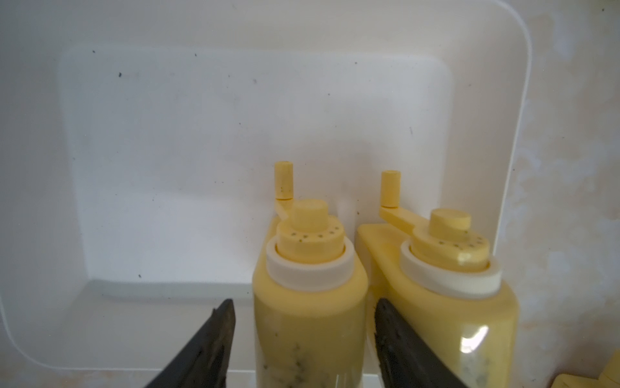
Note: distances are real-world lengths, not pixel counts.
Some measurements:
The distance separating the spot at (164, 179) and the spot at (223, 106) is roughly 6.2 centimeters.
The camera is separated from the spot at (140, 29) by 11.9 centimeters.
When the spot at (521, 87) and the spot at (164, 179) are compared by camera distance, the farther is the spot at (164, 179).
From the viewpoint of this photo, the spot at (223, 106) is 13.9 centimeters away.
